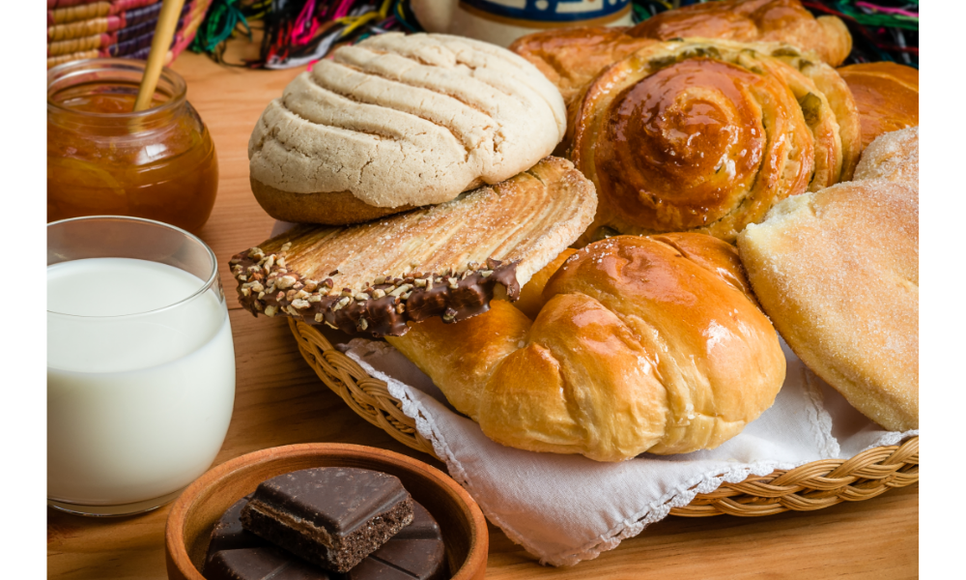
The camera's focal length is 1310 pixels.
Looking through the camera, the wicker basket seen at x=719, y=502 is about 0.433 m away.
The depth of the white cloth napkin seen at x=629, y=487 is 0.427 m.
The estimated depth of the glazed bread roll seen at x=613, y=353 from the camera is 0.432 m.
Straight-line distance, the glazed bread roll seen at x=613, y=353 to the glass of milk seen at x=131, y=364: 0.154 m.
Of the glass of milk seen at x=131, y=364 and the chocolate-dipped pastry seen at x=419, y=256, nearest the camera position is the glass of milk.
